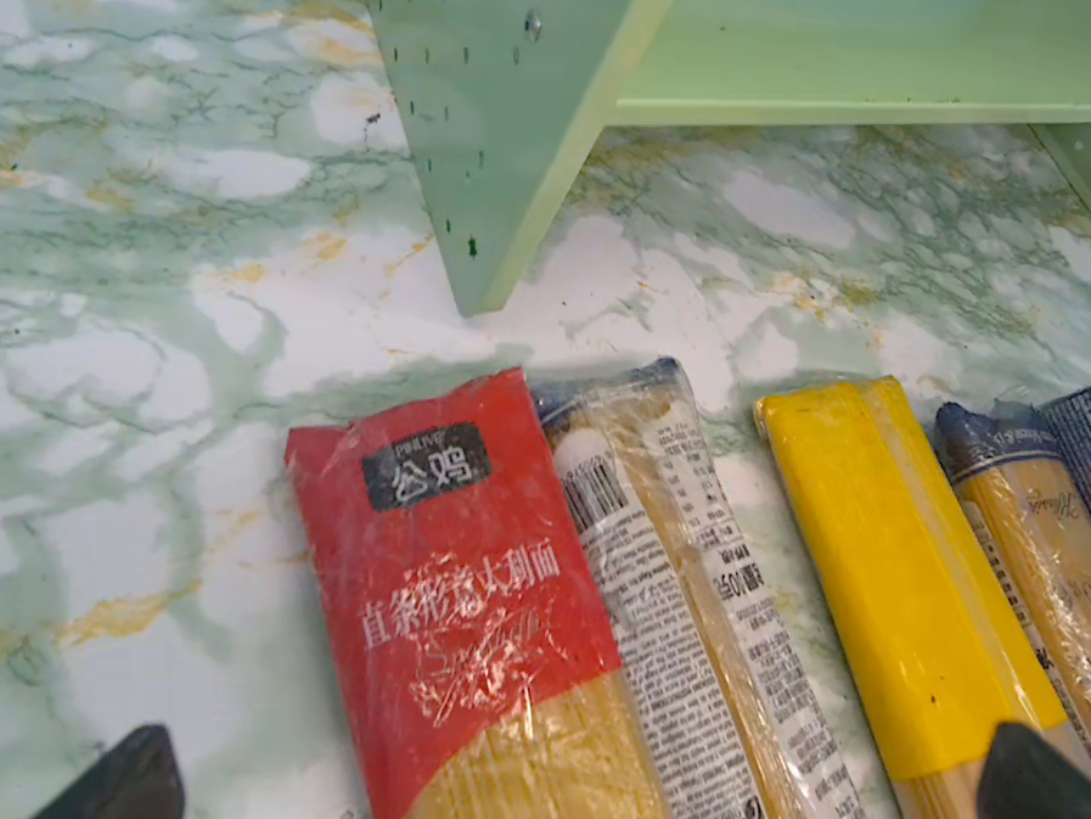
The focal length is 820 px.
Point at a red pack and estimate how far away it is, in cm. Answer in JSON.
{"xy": [464, 610], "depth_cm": 26.0}
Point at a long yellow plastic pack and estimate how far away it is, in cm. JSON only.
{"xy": [942, 661], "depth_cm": 32.0}
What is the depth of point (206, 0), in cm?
37.0
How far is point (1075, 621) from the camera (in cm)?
35.3
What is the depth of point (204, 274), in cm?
30.4
